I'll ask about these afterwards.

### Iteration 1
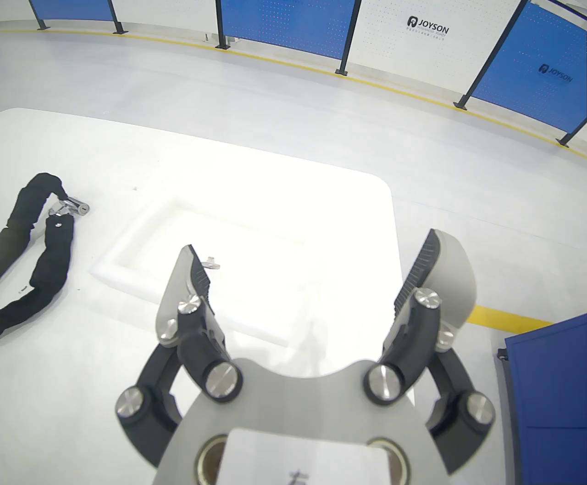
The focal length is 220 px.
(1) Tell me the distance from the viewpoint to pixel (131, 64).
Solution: Looks like 2.06 m.
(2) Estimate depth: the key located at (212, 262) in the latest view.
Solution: The camera is 0.32 m from the key located at (212, 262) in the latest view.
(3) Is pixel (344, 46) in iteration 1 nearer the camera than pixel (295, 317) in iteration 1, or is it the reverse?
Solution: Pretty sure it's pixel (295, 317) in iteration 1.

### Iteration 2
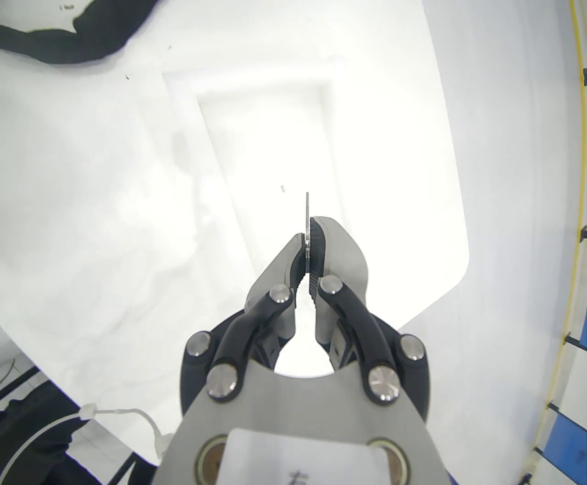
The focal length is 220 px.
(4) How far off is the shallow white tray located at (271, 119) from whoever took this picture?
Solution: The camera is 0.23 m from the shallow white tray located at (271, 119).

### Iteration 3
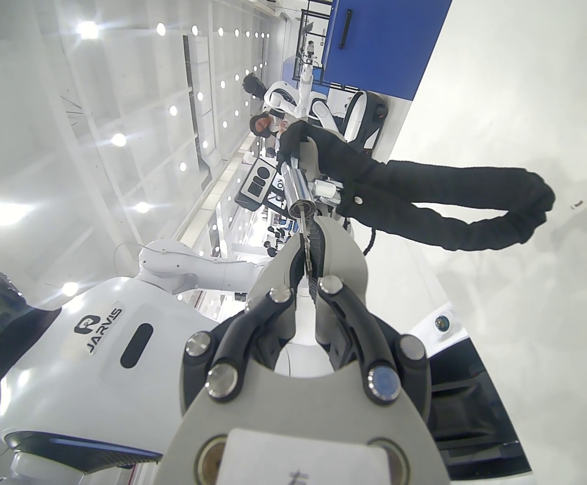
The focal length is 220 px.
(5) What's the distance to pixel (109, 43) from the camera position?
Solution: About 2.75 m.
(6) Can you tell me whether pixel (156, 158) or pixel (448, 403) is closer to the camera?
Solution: Pixel (448, 403) is the nearer one.
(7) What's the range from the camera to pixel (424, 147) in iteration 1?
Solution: Around 1.91 m.
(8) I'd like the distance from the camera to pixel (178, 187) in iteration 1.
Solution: Roughly 0.39 m.
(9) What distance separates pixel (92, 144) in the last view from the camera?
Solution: Close to 2.91 m.
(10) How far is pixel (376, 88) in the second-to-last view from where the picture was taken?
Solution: Approximately 0.26 m.
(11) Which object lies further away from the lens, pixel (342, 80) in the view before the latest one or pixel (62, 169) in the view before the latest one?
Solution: Pixel (342, 80) in the view before the latest one.
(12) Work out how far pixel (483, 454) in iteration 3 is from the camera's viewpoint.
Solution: Looks like 0.56 m.
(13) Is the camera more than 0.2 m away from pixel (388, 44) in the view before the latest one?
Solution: Yes.
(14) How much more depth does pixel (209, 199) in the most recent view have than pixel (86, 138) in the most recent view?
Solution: That's about 2.48 m.
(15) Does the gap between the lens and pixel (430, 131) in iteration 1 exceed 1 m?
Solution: Yes.
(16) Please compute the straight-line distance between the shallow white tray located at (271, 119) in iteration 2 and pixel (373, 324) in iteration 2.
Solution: I'd say 0.22 m.
